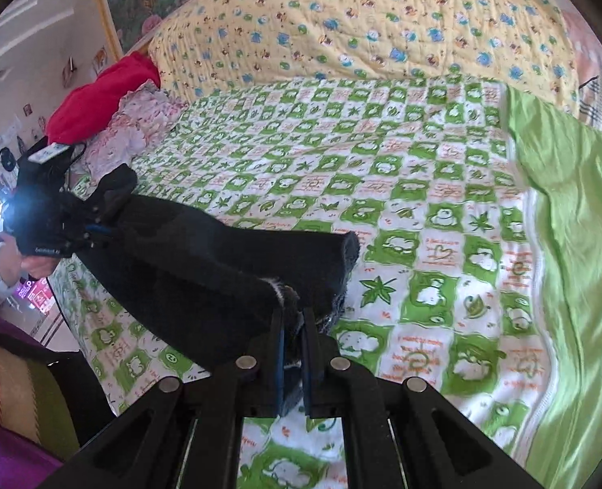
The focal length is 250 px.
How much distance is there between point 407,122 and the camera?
37.6cm

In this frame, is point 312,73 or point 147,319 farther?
point 312,73

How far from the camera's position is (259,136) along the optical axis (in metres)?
0.479

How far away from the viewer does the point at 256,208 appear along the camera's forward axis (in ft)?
0.996

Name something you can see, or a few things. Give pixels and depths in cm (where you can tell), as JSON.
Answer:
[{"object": "green-and-white frog-print quilt", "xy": [414, 194], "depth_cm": 24.0}, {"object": "plain green sheet", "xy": [568, 226]}, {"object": "pink frilled cloth", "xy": [131, 133], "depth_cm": 61.0}, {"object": "red cushion", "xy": [98, 97]}, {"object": "yellow quilt", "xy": [354, 28]}]

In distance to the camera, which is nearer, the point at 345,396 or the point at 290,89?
the point at 345,396

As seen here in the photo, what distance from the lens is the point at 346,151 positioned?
1.103 feet

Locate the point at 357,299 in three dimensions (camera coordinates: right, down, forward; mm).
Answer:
(40, 38, 169)

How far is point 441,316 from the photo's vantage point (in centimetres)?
14.4

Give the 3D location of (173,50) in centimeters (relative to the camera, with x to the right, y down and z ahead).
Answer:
(-41.8, -65.9, 56.1)

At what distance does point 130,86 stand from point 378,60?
0.806 meters

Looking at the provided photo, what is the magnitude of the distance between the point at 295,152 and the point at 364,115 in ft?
0.524

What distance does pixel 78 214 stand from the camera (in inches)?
8.55

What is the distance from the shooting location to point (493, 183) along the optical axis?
223 mm

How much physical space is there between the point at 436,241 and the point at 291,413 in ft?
0.569

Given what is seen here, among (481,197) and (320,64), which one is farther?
(320,64)

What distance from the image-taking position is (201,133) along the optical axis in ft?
1.819

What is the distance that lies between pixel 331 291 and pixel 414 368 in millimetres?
73
